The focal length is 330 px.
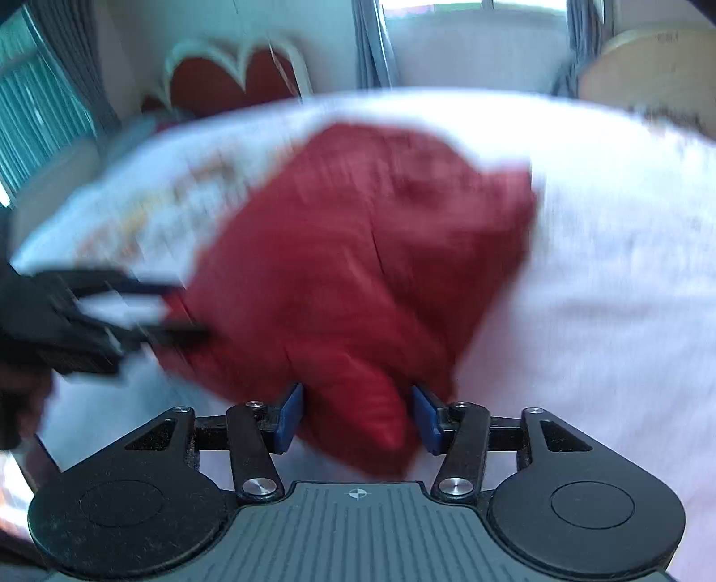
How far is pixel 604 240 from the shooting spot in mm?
211

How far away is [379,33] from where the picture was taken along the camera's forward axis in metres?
0.978

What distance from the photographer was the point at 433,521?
0.161 ft

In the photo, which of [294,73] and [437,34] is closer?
[437,34]

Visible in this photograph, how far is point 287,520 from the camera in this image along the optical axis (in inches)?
1.97

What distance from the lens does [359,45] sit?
102.7 cm

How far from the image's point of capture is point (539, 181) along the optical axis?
0.269 m

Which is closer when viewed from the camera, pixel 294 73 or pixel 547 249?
pixel 547 249

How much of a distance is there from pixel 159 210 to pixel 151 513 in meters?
0.468

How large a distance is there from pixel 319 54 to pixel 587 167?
147.5 centimetres

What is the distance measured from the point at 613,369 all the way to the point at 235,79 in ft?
6.396

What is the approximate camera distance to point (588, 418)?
0.141m

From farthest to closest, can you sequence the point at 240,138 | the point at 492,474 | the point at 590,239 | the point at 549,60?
1. the point at 549,60
2. the point at 240,138
3. the point at 590,239
4. the point at 492,474

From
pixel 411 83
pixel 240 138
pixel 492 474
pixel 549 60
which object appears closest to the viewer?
pixel 492 474

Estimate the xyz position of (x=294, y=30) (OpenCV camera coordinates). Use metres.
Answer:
(-0.313, -1.327, 1.149)

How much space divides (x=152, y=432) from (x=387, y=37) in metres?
1.502

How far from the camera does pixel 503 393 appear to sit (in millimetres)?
163

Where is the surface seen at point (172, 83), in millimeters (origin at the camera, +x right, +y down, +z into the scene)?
(-1152, -1393, 1455)

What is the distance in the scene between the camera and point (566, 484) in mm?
51

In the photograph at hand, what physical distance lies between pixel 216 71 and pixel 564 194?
1917 mm

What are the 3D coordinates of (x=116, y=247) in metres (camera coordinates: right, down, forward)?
(-0.327, -0.085, 0.357)

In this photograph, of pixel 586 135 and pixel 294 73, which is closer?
pixel 586 135

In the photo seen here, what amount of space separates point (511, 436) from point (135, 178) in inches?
29.43
